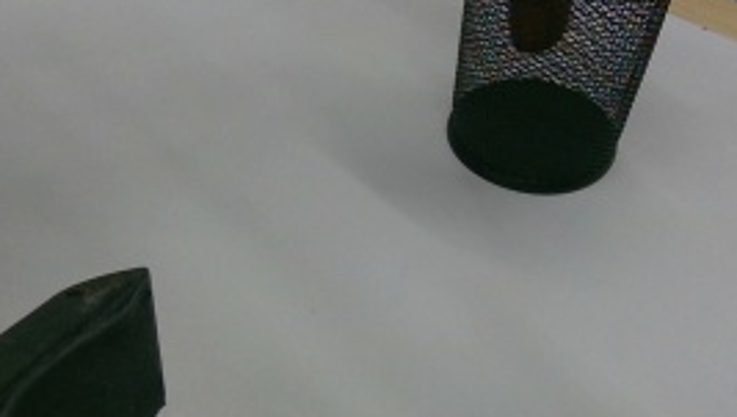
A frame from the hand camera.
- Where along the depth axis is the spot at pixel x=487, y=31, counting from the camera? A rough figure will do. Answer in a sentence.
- It's about 0.24m away.
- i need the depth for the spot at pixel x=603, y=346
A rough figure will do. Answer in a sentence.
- The camera is 0.21m from the spot at pixel x=603, y=346.
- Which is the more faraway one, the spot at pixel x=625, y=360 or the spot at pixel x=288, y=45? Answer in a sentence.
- The spot at pixel x=288, y=45 is further.
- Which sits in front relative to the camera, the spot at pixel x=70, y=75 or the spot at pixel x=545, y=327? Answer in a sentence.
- The nearer one is the spot at pixel x=545, y=327.
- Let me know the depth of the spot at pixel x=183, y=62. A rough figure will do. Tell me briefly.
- About 0.34m from the camera.
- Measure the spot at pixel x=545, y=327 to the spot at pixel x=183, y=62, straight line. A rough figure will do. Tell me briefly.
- Best guess: 0.24m.
